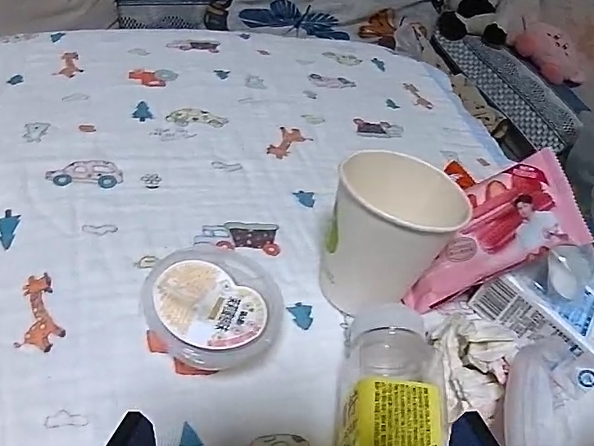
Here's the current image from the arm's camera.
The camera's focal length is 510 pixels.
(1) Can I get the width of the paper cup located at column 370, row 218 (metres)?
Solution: 0.063 metres.
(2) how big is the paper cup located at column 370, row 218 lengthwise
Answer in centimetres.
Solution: 9.8 centimetres.
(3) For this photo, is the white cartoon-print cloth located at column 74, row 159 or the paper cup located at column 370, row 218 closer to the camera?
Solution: The paper cup.
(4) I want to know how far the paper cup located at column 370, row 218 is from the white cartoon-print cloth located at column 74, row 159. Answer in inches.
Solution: 8.7 inches.
